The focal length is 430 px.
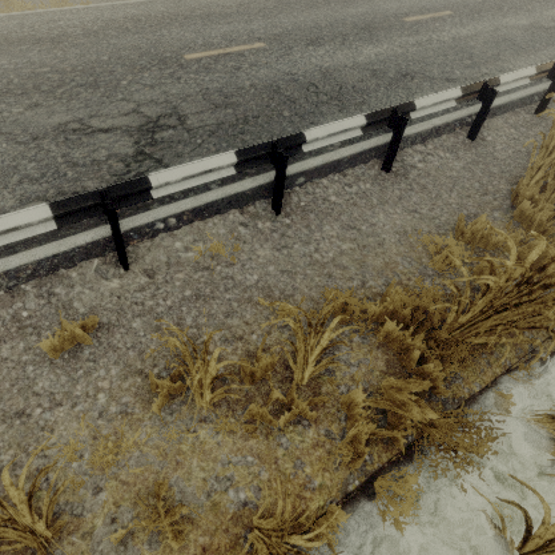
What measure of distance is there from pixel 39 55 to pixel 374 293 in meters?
7.11

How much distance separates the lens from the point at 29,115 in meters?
6.02

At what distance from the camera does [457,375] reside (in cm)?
435

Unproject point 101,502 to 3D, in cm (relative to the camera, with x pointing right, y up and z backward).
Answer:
(-132, -169, -320)

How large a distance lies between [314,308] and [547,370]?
2.74m

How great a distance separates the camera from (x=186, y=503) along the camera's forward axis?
3272mm

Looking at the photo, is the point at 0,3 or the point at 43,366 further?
the point at 0,3

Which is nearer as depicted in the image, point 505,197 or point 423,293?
point 423,293

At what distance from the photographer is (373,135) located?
268 inches

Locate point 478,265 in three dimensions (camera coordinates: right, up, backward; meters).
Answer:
(2.35, 0.15, -5.06)

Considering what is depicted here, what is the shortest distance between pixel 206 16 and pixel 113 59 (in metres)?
3.02

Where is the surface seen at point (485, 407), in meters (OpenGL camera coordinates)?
(2.10, -1.32, -4.41)

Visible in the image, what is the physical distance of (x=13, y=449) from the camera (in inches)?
133

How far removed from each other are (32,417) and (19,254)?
1822 mm

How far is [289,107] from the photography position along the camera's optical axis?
23.0 ft

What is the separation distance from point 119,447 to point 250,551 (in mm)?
1300

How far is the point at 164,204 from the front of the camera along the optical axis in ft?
17.1

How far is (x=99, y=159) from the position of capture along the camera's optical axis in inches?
220

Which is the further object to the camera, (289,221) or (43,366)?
(289,221)

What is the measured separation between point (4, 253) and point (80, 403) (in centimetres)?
196

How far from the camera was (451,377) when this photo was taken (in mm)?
4326

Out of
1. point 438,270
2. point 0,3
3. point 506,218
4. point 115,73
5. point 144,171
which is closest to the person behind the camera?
point 438,270

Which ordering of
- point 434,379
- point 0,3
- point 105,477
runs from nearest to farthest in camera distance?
point 105,477
point 434,379
point 0,3
